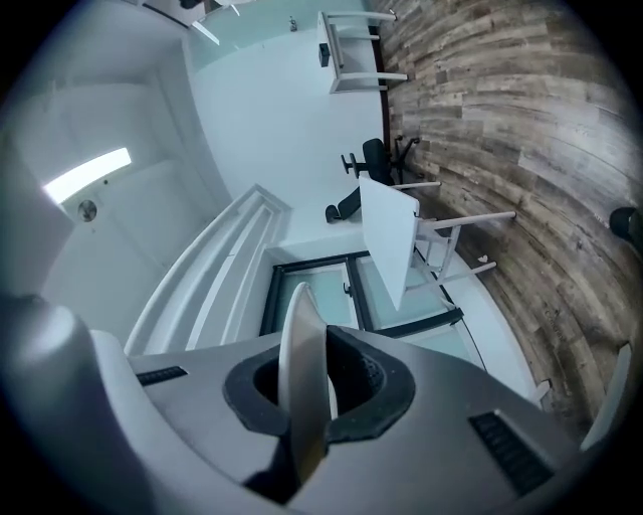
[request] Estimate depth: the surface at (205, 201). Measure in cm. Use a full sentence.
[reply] The surface at (205, 201) sits 212.2cm from the camera.
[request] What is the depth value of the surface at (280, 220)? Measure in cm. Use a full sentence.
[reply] Along the camera's viewing axis, the surface at (280, 220) is 210.6cm out.
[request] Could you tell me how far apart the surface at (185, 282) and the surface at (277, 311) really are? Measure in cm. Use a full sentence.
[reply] The estimated distance from the surface at (277, 311) to the surface at (185, 282) is 84.5cm.
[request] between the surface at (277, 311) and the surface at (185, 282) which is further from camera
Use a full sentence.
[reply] For the surface at (277, 311) versus the surface at (185, 282), the deeper object is the surface at (277, 311).
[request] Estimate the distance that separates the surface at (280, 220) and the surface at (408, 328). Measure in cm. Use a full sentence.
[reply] The actual distance between the surface at (280, 220) and the surface at (408, 328) is close to 196.5cm.
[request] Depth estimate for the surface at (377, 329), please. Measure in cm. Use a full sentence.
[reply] The camera sees the surface at (377, 329) at a depth of 109.9cm.
